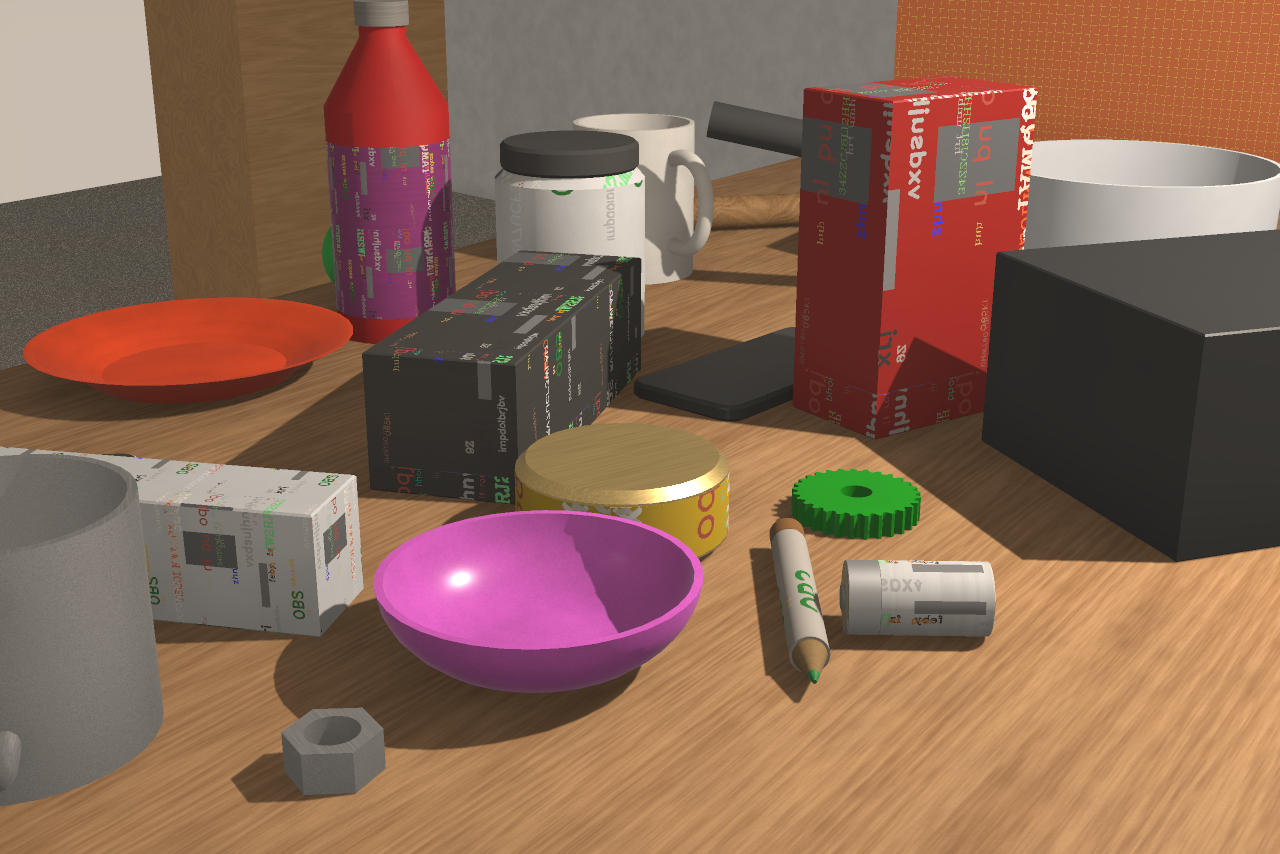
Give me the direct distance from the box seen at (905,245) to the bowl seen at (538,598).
About 0.262 meters.
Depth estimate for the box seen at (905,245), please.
About 0.701 meters.
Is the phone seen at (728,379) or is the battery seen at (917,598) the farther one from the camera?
The phone.
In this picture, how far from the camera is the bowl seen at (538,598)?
About 0.549 meters.
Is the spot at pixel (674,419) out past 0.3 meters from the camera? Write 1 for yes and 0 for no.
1
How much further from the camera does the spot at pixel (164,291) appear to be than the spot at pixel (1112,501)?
About 3.623 meters.
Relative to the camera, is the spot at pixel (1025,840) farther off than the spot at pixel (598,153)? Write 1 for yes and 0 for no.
0
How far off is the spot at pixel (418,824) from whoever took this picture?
About 0.426 meters.
